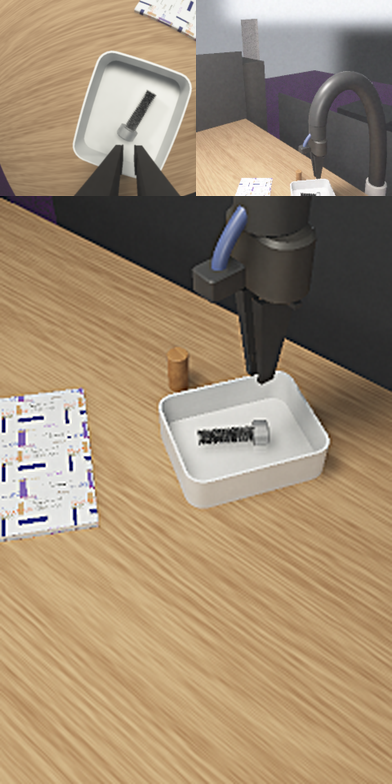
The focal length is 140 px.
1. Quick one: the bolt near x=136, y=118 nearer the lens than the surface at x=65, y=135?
yes
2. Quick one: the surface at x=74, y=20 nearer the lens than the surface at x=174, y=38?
no
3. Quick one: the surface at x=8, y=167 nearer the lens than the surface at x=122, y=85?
no
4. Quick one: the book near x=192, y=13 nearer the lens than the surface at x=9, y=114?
yes
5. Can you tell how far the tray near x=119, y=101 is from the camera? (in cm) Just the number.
23
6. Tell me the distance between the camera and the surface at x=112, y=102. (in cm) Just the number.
23
